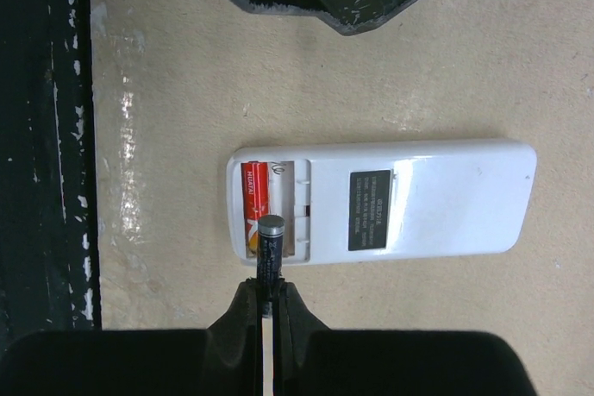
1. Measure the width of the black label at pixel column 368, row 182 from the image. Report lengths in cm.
1.7
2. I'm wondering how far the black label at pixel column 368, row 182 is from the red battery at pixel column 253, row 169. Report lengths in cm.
4.8
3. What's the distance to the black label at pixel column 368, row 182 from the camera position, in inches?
6.2
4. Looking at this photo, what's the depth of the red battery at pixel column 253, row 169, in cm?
15.5
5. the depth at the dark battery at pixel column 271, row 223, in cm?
13.7
